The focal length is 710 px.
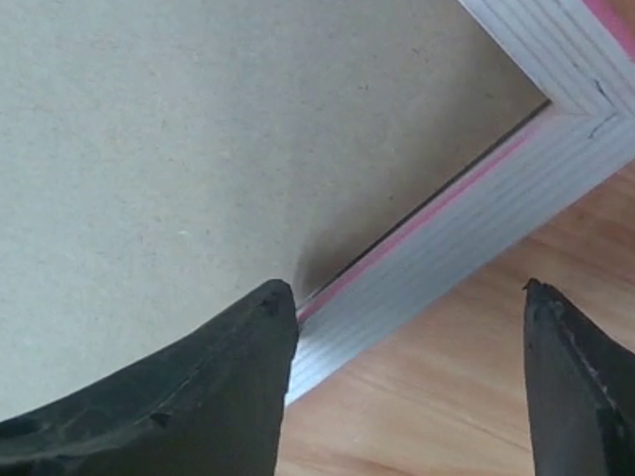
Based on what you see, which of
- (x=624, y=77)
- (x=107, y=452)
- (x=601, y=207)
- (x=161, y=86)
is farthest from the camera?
(x=161, y=86)

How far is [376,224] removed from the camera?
15.6 centimetres

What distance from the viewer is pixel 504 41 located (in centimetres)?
12.1

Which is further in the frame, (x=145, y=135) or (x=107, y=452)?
(x=145, y=135)

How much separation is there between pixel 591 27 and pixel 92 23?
0.103 m

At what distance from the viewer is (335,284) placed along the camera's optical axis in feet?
0.539

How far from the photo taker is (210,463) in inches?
3.93

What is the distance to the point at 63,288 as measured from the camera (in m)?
0.200

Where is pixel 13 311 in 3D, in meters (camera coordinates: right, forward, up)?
(-0.083, 0.212, -0.020)

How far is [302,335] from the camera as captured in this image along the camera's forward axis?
17.0 cm

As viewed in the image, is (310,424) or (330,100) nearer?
(330,100)

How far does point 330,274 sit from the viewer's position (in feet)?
0.550

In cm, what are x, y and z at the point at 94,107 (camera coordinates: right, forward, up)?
(-4.9, 16.7, 3.0)

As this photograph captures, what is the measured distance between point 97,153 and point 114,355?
63mm

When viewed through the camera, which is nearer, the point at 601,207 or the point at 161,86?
the point at 601,207

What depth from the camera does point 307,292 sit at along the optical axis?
0.567 feet

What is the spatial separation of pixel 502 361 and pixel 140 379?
95 millimetres

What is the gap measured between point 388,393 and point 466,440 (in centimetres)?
2.4

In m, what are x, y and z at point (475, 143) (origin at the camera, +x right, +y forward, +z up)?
(0.032, 0.139, 0.019)

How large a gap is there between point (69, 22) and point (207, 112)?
0.035 metres

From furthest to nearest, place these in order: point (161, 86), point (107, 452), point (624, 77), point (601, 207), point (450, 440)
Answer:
point (450, 440), point (161, 86), point (601, 207), point (624, 77), point (107, 452)

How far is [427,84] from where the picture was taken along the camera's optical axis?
13.6cm

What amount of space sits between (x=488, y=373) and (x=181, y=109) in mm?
93
